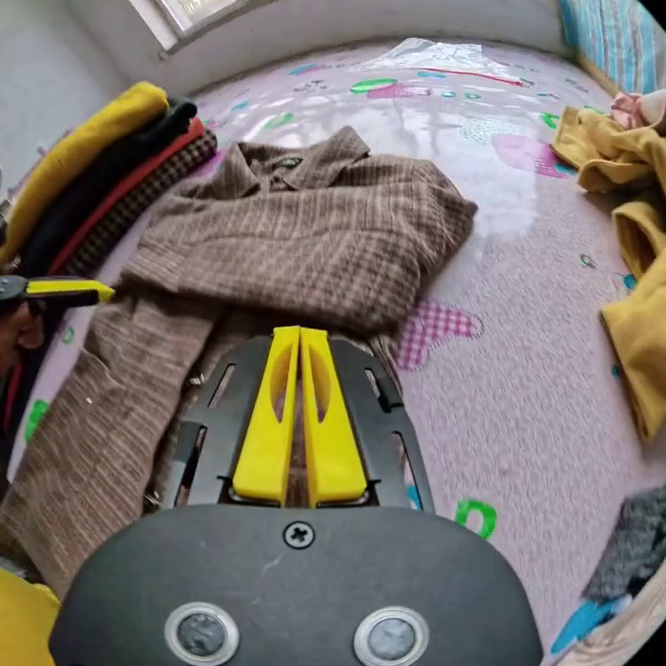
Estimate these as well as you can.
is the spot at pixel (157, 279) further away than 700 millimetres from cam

nope

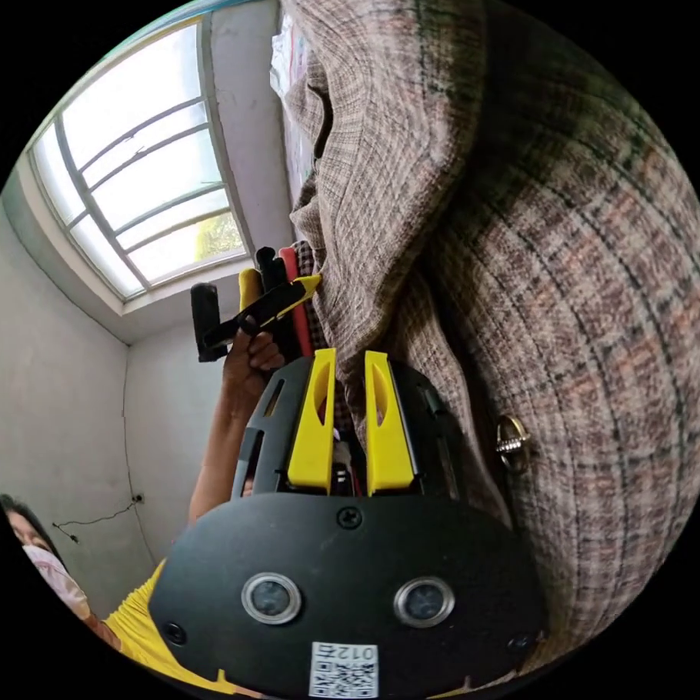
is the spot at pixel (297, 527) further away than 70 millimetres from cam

nope

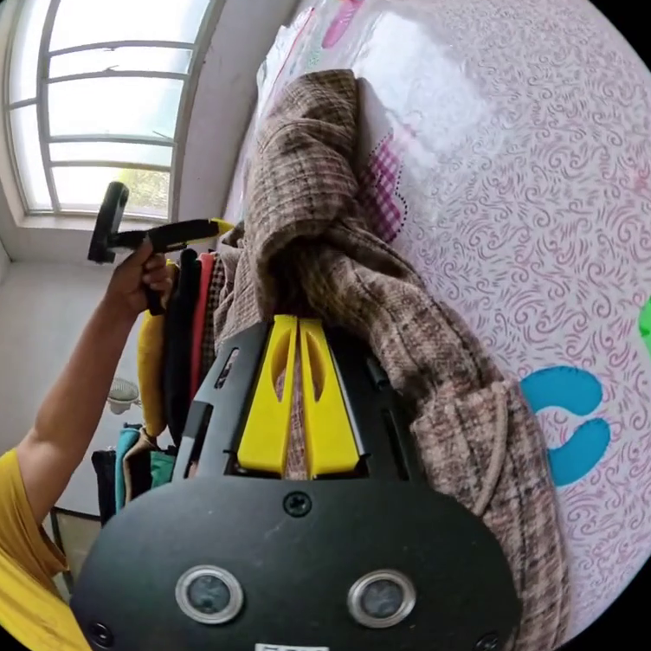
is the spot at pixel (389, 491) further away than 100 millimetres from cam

nope

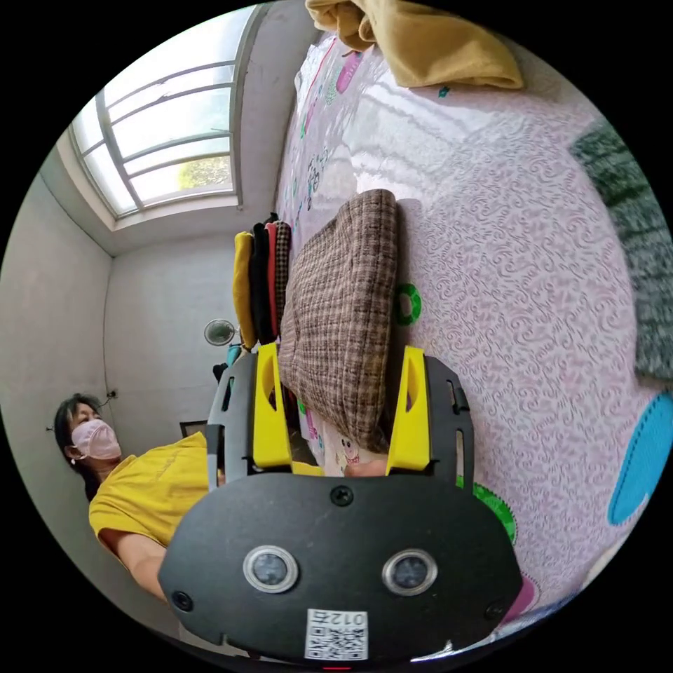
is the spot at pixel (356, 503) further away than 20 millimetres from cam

yep

